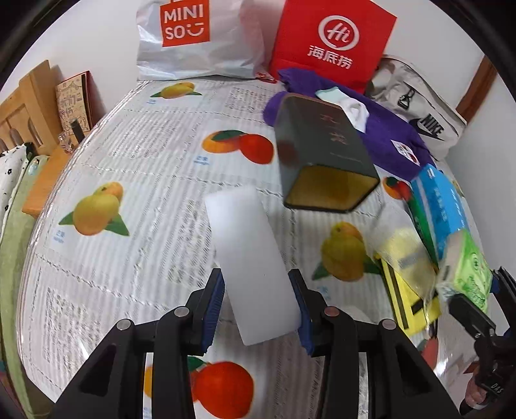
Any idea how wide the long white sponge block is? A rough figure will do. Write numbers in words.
three centimetres
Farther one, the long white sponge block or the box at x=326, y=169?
the box
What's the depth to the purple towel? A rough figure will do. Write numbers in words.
thirty-one centimetres
